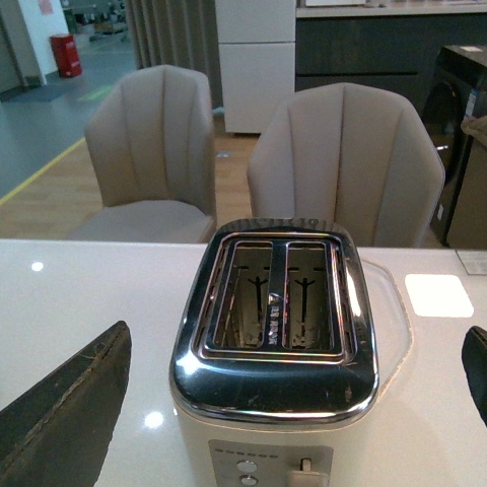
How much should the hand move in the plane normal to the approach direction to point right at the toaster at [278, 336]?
right by 3 mm, down by 144 mm

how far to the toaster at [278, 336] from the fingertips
214 mm

